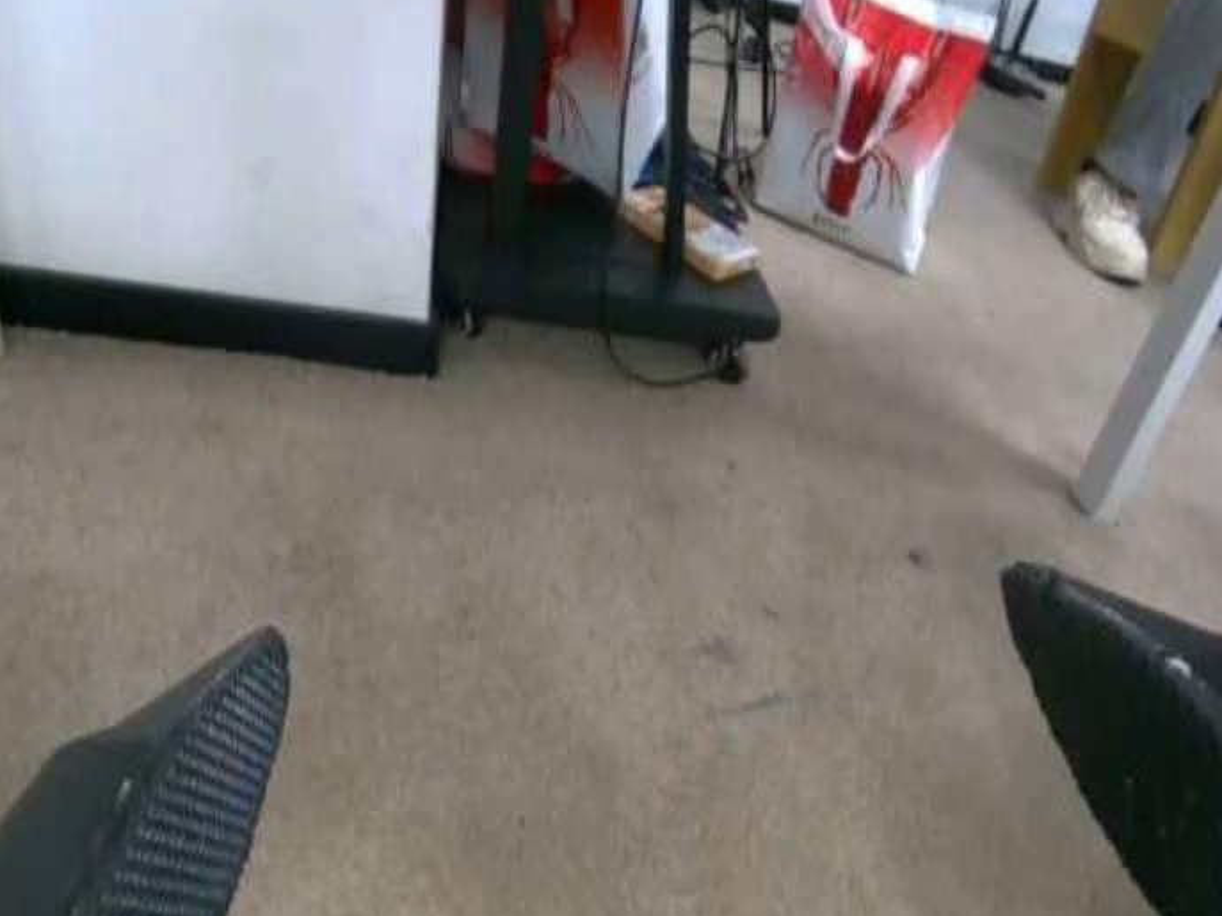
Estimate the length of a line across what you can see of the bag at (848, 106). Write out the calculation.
True span: about 27.3 cm
Opposite edges: (781, 85), (949, 139)
Apparent span = sqrt((949 - 781)^2 + (139 - 85)^2) = 176 px
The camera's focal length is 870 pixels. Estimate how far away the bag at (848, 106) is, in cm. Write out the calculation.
Depth = focal length * true span / apparent span = 870 * 27.3 / 176 = 134.9 cm
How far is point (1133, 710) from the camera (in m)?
0.092
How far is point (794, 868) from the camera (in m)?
0.610
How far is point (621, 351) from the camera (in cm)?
107.1
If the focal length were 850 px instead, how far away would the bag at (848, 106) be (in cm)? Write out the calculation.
Depth = focal length * true span / apparent span = 850 * 27.3 / 176 = 131.8 cm
